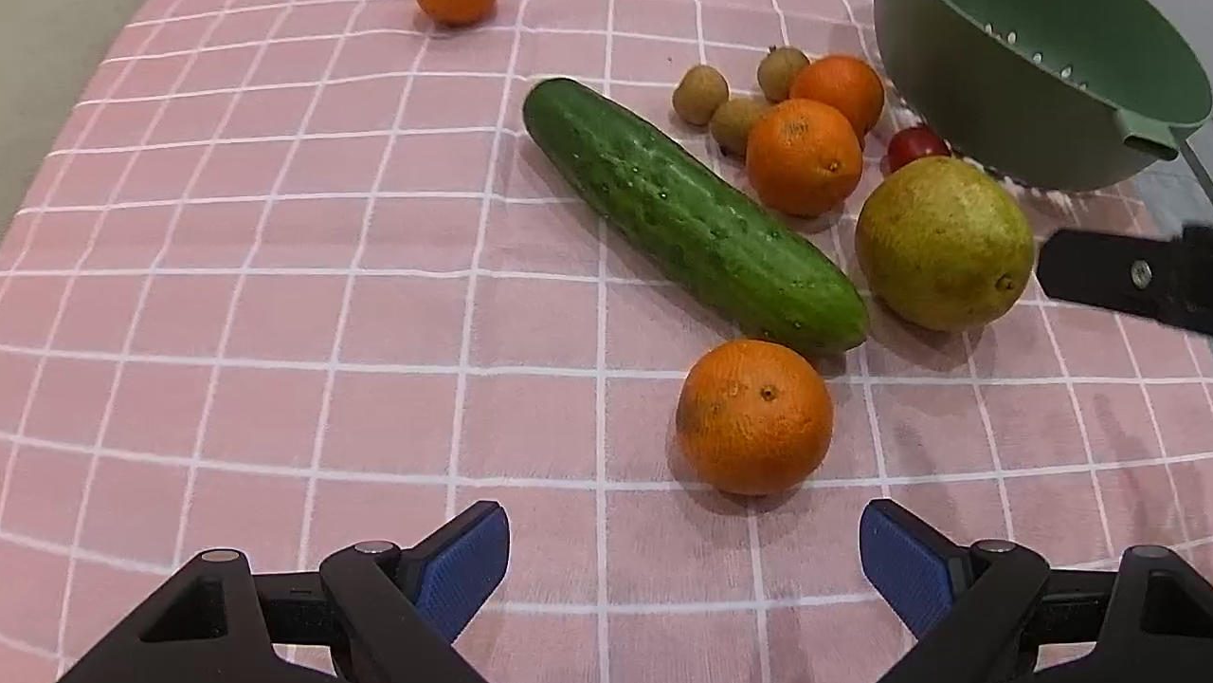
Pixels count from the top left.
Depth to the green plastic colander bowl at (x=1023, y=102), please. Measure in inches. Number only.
10.2
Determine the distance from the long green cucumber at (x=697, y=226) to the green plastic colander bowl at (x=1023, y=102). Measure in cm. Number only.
15.3
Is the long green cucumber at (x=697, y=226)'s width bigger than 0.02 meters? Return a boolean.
true
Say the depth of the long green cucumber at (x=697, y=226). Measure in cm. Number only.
23.4
